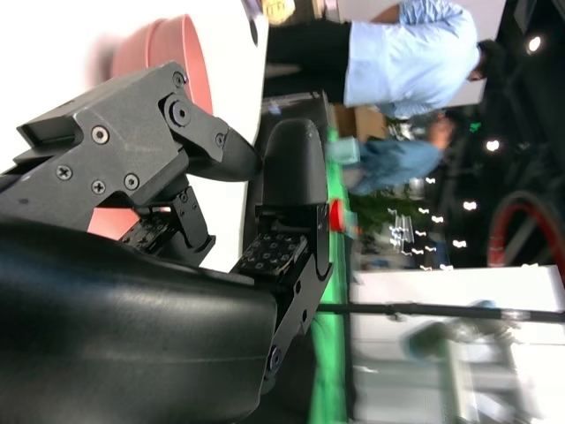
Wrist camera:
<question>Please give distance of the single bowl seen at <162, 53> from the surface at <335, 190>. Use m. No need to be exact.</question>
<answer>approx. 1.0 metres</answer>
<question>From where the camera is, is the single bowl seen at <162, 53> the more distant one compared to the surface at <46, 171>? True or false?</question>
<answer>true</answer>
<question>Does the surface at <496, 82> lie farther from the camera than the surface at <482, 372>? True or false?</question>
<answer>true</answer>
